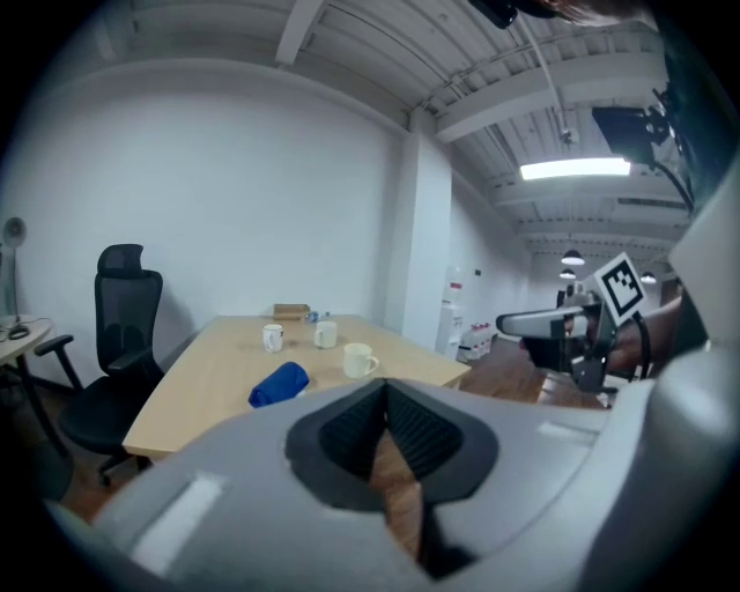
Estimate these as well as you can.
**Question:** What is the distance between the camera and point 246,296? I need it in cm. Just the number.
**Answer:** 95

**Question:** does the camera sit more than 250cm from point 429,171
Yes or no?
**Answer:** No.

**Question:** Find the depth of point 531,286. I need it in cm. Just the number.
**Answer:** 393

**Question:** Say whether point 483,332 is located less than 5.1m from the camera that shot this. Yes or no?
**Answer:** Yes.

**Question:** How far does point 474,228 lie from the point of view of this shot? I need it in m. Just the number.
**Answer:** 2.36

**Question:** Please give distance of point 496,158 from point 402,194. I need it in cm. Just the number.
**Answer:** 175

